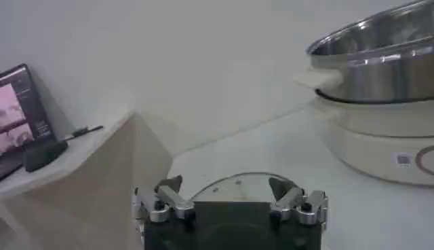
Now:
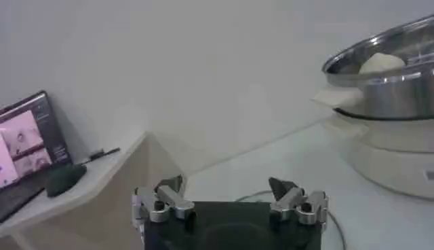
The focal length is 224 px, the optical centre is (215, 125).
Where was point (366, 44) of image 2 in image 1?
[354, 28]
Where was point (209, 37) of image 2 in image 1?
[198, 15]
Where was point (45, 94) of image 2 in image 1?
[25, 68]
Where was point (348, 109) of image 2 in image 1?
[328, 92]
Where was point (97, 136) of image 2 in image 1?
[82, 114]
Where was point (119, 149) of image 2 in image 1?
[103, 127]
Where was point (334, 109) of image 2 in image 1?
[315, 92]
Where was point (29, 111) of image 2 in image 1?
[9, 85]
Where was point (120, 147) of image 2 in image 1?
[104, 124]
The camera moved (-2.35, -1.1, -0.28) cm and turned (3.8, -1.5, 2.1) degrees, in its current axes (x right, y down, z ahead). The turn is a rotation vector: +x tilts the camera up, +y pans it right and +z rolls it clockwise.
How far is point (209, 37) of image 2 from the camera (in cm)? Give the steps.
Same point in image 1: (198, 15)
Lens distortion: small
Corrected for the turn = (198, 15) rotated by (-3.8, 1.5, -2.1) degrees = (201, 34)
Shift in x = 201 - 209 = -8 px, too small to triangulate
Depth by eye: about 63.9 cm
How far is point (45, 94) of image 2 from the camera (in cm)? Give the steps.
Same point in image 1: (25, 68)
Lens distortion: small
Corrected for the turn = (25, 68) rotated by (-3.8, 1.5, -2.1) degrees = (36, 91)
Shift in x = 36 - 45 = -9 px, too small to triangulate
Depth by eye: about 67.4 cm
